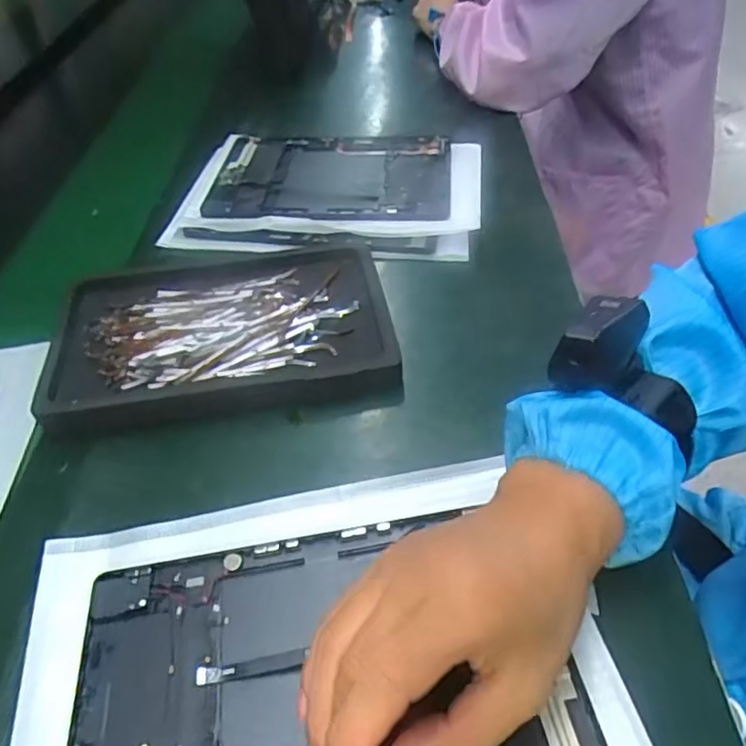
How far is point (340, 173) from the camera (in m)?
0.609
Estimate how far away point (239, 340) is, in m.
0.452
